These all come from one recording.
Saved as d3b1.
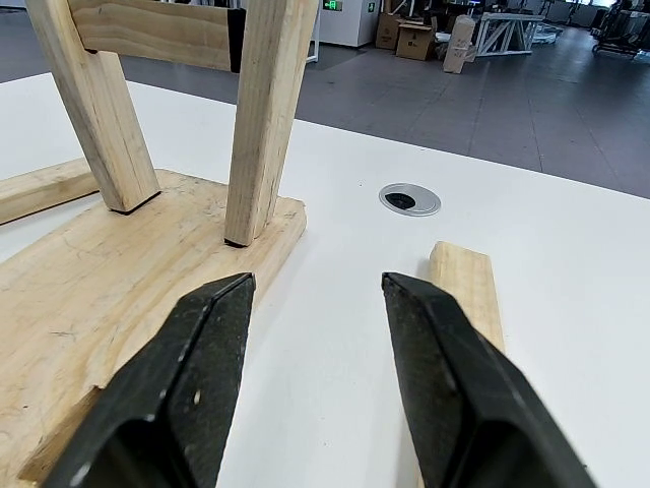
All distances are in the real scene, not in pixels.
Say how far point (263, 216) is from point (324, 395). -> roughly 11 centimetres
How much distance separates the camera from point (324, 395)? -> roughly 16 centimetres
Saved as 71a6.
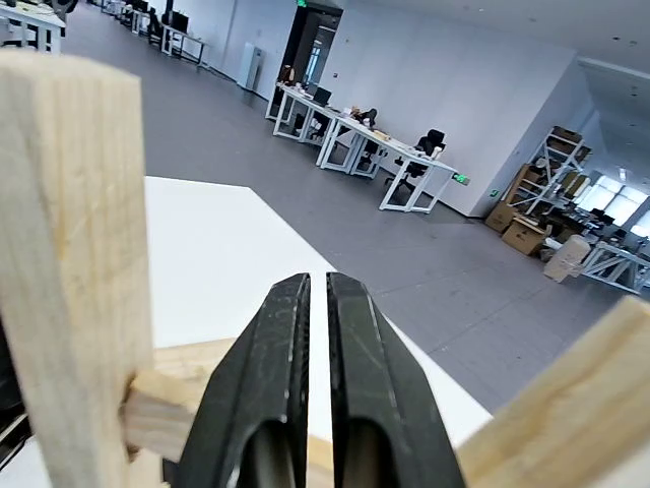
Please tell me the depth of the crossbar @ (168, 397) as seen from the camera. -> roughly 10 centimetres
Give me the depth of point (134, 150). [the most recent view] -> roughly 8 centimetres
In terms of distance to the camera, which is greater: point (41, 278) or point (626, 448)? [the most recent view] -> point (626, 448)
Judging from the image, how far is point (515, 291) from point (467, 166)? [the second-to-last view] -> roughly 19 centimetres
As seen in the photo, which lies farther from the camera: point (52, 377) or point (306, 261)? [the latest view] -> point (306, 261)
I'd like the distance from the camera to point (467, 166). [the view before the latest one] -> roughly 35 centimetres
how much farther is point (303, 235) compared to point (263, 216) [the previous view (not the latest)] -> roughly 5 centimetres
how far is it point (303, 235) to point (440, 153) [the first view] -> roughly 23 centimetres
